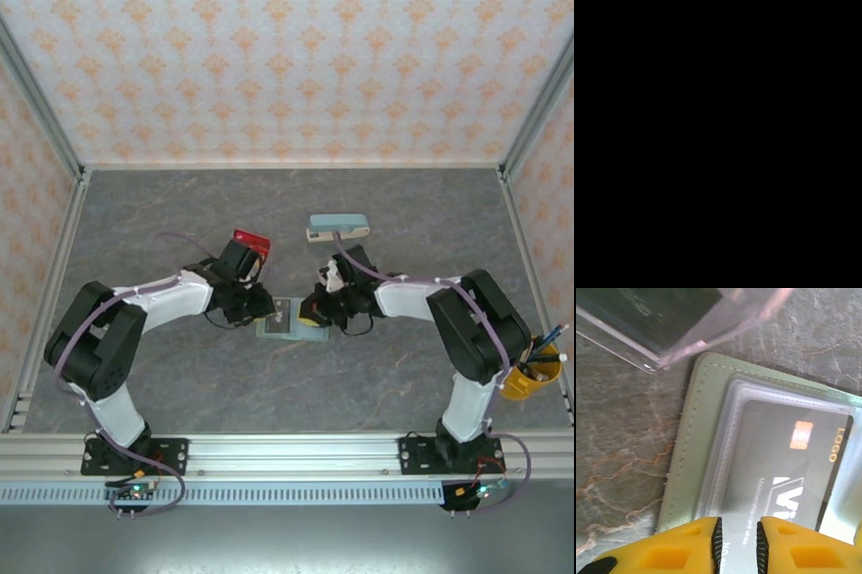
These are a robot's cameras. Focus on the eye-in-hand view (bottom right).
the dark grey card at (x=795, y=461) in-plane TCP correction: 2 cm right, 1 cm up
